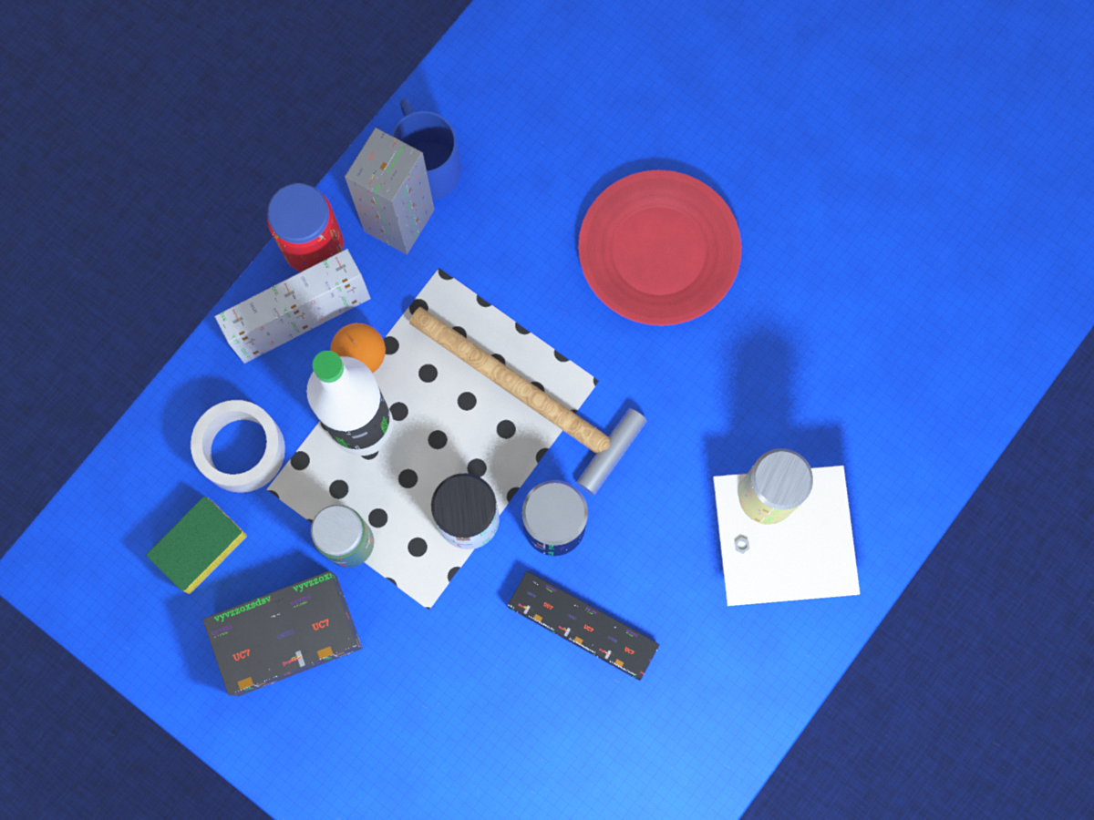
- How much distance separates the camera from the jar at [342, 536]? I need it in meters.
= 1.72
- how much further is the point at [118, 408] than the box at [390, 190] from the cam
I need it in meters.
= 1.09
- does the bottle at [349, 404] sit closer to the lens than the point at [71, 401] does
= yes
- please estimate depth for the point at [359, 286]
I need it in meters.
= 1.84
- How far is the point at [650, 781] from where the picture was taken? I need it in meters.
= 1.78
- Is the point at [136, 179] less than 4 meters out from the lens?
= yes
